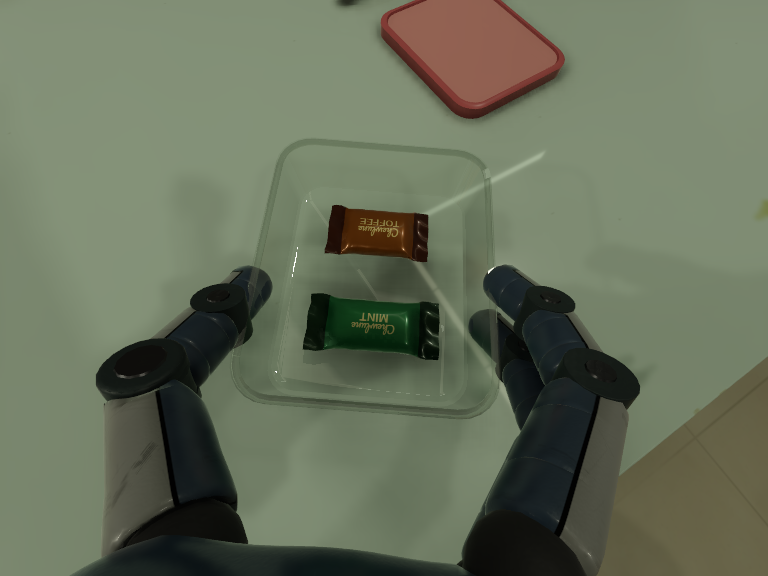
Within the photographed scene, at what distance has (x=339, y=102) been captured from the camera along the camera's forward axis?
200 mm

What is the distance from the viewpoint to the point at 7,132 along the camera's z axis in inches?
7.36

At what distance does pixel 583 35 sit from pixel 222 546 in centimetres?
32.6

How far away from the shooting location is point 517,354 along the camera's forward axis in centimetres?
10.0

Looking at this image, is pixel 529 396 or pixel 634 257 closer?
pixel 529 396

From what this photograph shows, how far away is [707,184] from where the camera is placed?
7.25 inches

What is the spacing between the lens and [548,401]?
6.4 centimetres

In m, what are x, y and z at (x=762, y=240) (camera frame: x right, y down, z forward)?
(0.205, -0.026, 0.172)

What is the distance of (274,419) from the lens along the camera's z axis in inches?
5.41

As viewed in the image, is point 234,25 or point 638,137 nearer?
point 638,137

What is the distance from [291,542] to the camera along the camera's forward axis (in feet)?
0.403

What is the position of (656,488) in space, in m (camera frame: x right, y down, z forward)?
(0.430, 0.316, 0.501)

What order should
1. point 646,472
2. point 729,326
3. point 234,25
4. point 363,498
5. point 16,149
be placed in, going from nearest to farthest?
point 363,498 < point 729,326 < point 16,149 < point 234,25 < point 646,472

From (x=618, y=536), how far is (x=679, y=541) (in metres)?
0.092

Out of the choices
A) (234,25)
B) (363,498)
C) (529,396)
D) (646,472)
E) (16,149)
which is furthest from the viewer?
(646,472)

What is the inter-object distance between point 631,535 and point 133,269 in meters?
0.706

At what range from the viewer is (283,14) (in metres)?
0.227

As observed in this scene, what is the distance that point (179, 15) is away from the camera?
0.225 meters

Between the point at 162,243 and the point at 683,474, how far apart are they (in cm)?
75.8

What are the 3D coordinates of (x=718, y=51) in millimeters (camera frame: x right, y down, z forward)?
(235, -166, 223)

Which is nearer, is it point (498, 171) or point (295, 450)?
point (295, 450)

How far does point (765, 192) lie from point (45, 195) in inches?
15.92

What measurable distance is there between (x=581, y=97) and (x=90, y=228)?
0.981 ft
